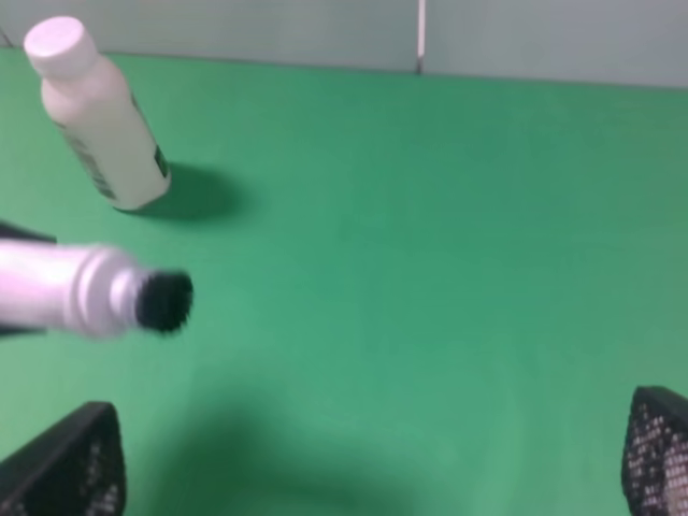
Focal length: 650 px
Q: Between pixel column 426, row 53 and pixel column 417, row 479, what's the distance in mm? Just the number.
A: 352
Q: Could you estimate how far pixel column 223, row 482 is from the camera in mm? Just the number.
A: 403
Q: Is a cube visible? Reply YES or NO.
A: NO
Q: Next, the distance between the white-capped bottle at column 103, row 124 and pixel column 251, row 290. Answer in mm. Just the number. If it isn't there, say "N/A".
A: 150
